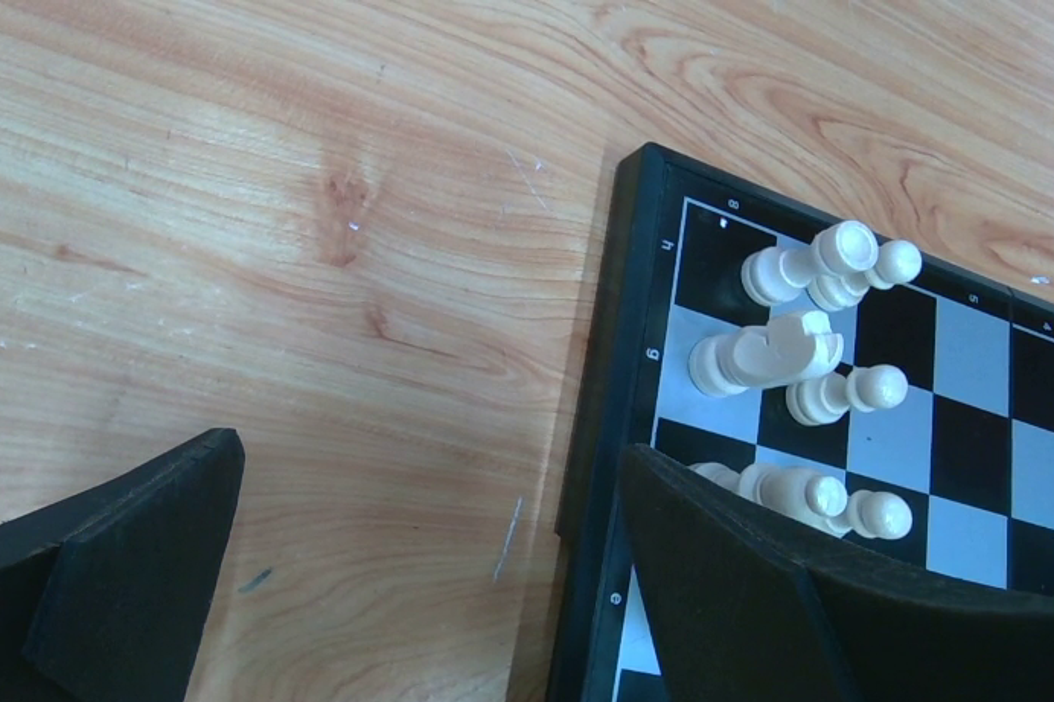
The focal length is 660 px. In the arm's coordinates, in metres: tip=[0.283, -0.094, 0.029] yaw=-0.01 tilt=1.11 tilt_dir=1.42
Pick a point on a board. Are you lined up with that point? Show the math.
Board: pixel (963, 449)
Where the gripper would land if it went straight down: (405, 460)
Offset right in the image ≈ 0.171 m
Offset up in the image ≈ 0.010 m
Image right, in the arm's axes = (cos(yaw), sin(yaw)) = (cos(-0.01), sin(-0.01)) = (1.000, -0.010)
Image up, in the arm's axes = (-sin(yaw), cos(yaw)) = (0.010, 1.000)
Move = offset right · image right + offset up · image up = 0.171 · (1.000, -0.010) + 0.010 · (0.010, 1.000) = (0.171, 0.008) m
Target = tip + move = (0.283, -0.094) + (0.171, 0.008) = (0.454, -0.086) m
Distance to move = √(0.171² + 0.008²) = 0.171 m
Lined up (within 0.02 m)? 0.171 ≥ 0.02, so no
